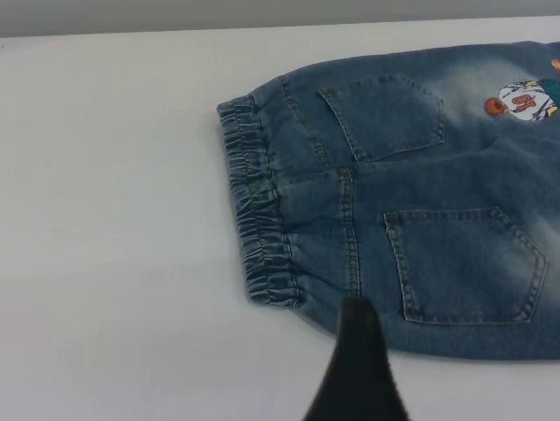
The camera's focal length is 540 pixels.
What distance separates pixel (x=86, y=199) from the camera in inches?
Approx. 21.8 inches.

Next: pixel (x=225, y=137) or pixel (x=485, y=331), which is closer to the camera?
Pixel (x=485, y=331).

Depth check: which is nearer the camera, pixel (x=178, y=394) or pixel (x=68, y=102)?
Pixel (x=178, y=394).

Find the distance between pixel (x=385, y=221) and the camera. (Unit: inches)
Approx. 20.0 inches.

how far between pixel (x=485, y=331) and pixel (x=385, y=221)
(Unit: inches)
Approx. 5.1 inches.

